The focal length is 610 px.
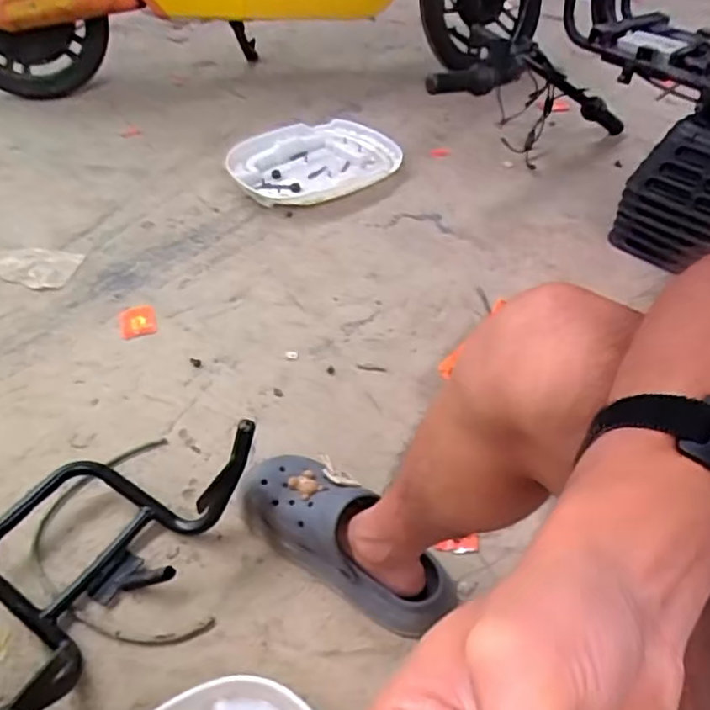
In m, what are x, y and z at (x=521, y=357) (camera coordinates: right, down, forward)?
(0.087, 0.001, 0.322)

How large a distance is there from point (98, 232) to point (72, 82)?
680 millimetres

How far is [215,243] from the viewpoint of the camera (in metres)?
1.15

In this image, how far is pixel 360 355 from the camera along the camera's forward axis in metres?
0.93

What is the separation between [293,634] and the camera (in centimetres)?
64.5

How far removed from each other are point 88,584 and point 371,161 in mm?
1004

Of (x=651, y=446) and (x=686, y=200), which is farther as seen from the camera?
(x=686, y=200)

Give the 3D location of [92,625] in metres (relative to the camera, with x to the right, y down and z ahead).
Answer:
(-0.277, 0.285, 0.646)

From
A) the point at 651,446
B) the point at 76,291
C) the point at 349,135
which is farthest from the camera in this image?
the point at 349,135

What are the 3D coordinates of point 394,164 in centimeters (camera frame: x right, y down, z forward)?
(8.6, -41.2, 132.5)

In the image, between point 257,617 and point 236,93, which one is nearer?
point 257,617

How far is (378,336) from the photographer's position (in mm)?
970

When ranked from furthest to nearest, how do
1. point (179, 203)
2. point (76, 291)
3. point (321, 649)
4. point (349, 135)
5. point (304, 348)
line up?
1. point (349, 135)
2. point (179, 203)
3. point (76, 291)
4. point (304, 348)
5. point (321, 649)

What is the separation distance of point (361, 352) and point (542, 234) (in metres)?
0.46

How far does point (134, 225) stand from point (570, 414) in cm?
107.0

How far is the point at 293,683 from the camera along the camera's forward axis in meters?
0.61

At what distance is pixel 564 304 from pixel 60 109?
1.56 meters

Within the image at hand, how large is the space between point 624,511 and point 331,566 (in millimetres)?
502

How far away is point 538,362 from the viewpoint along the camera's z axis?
0.31m

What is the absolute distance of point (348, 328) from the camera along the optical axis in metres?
0.97

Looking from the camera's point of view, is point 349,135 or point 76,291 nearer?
point 76,291

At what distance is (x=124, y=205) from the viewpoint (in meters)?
1.22

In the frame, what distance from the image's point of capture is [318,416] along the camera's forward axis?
0.85 metres
